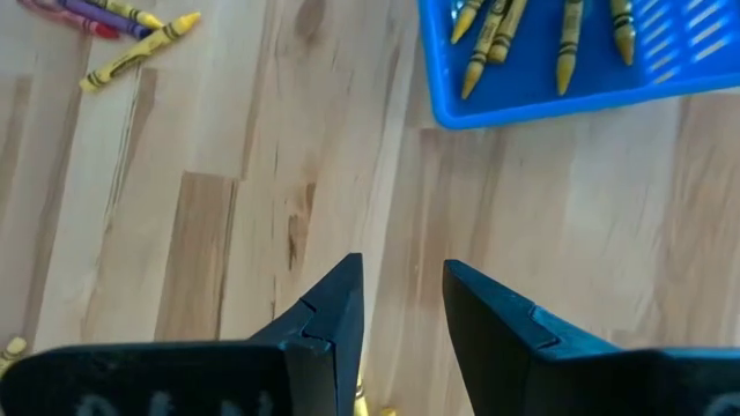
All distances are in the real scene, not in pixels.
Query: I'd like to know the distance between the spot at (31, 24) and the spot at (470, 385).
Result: Somewhere around 36.3 centimeters.
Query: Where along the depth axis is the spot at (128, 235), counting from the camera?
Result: The depth is 23.5 centimeters.
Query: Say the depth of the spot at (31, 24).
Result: 26.4 centimeters or so.
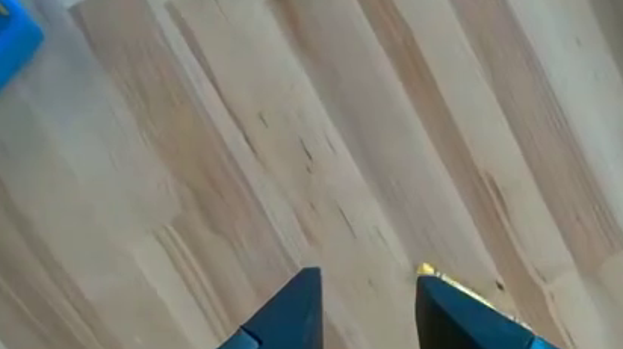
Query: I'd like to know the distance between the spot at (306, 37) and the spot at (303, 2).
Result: Somewhere around 1.8 centimeters.
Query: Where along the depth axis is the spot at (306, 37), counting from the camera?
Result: The depth is 26.8 centimeters.
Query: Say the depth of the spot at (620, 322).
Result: 29.6 centimeters or so.
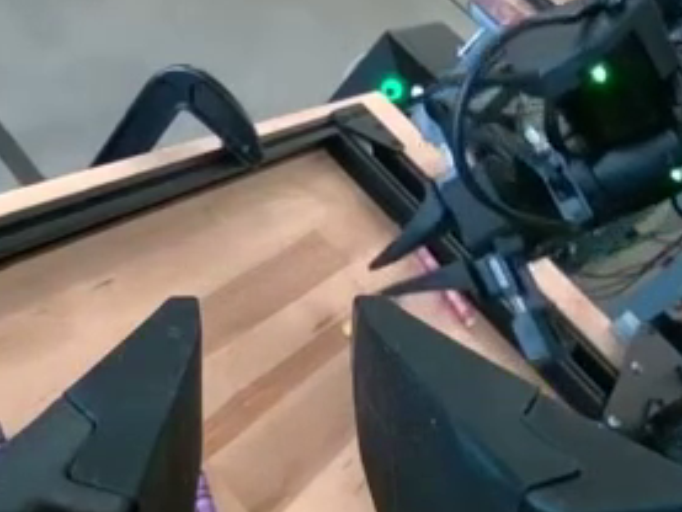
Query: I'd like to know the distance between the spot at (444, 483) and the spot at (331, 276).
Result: Somewhere around 50.1 centimeters.
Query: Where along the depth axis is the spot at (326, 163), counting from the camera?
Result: The depth is 68.5 centimeters.
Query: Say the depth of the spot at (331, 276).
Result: 57.9 centimeters or so.
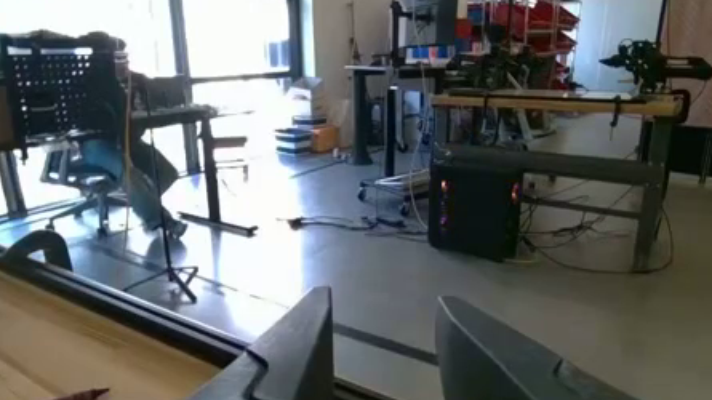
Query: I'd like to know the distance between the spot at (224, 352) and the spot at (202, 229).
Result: Somewhere around 320.0 centimeters.
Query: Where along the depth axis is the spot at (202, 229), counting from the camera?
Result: The depth is 348.4 centimeters.
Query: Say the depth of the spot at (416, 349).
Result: 203.2 centimeters or so.
